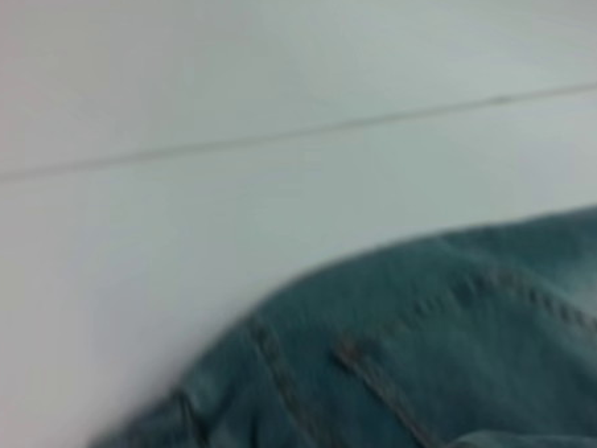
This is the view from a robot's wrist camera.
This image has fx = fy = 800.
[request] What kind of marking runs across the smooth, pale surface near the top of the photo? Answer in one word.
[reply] line
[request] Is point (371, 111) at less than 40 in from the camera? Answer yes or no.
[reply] Yes
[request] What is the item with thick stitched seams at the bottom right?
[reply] a denim garment
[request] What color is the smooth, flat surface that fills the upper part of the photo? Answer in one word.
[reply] white
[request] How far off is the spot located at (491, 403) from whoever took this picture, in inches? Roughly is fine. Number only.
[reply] 14
